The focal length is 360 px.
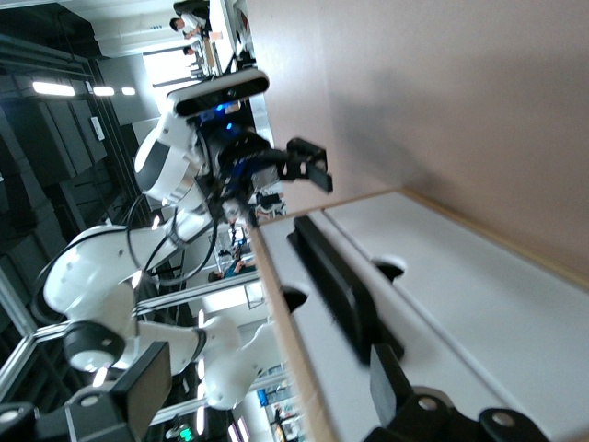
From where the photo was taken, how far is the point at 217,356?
2.852 ft

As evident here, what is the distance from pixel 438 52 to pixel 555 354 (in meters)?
0.268

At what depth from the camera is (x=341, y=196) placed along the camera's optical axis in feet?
2.390

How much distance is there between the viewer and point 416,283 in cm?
26.3

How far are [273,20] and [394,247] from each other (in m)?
0.794

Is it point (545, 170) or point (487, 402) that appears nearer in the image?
point (487, 402)

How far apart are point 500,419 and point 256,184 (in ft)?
1.165

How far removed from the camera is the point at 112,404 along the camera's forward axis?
0.350 feet

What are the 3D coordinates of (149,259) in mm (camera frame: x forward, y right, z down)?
(554, -230, 57)

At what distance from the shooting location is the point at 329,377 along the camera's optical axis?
7.69 inches

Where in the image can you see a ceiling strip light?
(55, 87)

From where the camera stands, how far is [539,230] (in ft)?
0.876

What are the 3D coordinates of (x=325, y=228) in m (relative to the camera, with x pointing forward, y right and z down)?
(0.388, 0.031, 0.007)

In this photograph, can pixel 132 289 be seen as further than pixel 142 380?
Yes

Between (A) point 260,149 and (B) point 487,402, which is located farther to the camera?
(A) point 260,149

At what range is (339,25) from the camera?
524 mm

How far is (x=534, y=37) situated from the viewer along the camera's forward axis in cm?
23.0

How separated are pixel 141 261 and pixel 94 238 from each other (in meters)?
0.086
